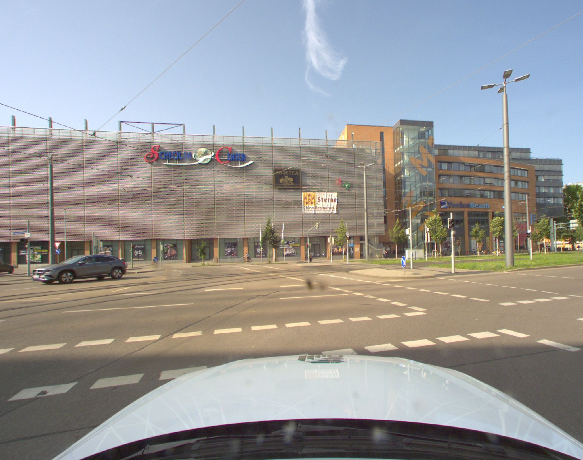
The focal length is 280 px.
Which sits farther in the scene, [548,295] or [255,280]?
[255,280]

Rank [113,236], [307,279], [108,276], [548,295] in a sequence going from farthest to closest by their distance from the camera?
[113,236] → [108,276] → [307,279] → [548,295]

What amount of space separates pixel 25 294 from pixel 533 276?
22.4 metres

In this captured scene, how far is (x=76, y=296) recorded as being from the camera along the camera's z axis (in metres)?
10.8

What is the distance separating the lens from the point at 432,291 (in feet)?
29.9

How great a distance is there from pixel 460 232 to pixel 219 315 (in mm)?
69910

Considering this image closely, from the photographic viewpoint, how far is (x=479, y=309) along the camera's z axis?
630cm

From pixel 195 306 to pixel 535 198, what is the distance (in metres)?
92.4

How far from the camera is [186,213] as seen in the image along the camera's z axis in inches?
2060

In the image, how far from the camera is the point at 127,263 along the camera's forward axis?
763 inches

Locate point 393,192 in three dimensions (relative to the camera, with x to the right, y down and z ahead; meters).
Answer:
(23.10, -8.39, 61.59)

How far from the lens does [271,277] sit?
15691mm

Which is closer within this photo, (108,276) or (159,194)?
(108,276)

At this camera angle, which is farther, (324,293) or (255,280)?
(255,280)

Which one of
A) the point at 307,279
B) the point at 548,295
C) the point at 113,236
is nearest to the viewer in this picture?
the point at 548,295

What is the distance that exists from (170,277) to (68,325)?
1327 cm

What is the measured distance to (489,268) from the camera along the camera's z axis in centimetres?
1627

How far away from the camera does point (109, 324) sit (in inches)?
239

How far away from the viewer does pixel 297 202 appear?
177ft

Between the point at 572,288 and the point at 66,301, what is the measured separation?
1702 cm

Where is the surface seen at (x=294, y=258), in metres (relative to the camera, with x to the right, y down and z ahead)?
(0.86, 5.52, 53.61)

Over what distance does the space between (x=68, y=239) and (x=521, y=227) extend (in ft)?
281

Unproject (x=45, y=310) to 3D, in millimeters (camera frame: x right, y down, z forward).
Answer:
(-6659, 2191, 8126)
